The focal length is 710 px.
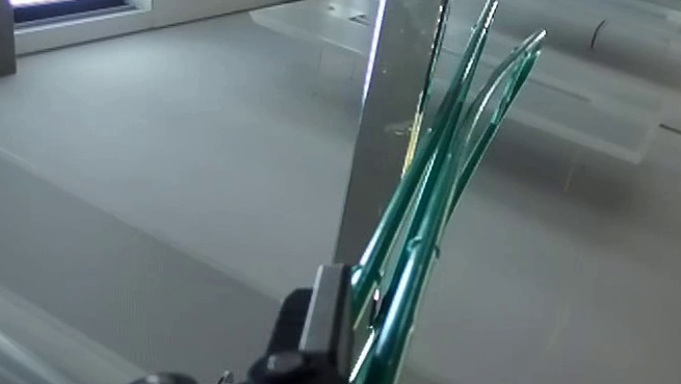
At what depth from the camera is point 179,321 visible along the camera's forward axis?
5.610ft

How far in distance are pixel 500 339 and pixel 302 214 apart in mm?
1035

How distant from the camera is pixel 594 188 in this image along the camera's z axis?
3.812m

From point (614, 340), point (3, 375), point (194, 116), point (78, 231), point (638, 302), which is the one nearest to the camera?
point (3, 375)

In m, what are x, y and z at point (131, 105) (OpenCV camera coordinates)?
(-1.075, -0.448, 3.819)

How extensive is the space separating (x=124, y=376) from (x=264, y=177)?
6.209 feet

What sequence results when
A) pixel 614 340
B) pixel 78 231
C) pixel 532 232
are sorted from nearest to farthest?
1. pixel 78 231
2. pixel 614 340
3. pixel 532 232

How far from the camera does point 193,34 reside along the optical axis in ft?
16.289

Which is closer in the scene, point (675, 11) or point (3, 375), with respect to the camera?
point (3, 375)

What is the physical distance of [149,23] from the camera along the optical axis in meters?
4.848

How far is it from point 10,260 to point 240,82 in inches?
104.80

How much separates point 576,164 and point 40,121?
9.325 ft

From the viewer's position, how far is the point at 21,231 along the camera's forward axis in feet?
6.319

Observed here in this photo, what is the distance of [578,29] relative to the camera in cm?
656.4

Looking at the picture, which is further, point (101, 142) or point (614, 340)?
point (101, 142)

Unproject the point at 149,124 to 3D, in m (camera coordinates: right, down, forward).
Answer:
(-0.944, -0.337, 3.657)

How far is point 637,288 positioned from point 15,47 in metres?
3.478

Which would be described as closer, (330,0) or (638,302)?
(638,302)

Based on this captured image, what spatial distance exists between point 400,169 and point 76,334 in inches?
58.12

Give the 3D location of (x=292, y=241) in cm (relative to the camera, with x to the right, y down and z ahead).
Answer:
(-18.8, 20.3, 291.2)

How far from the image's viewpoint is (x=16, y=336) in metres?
1.585

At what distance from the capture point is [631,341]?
262.9 cm

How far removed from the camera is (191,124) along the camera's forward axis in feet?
12.242
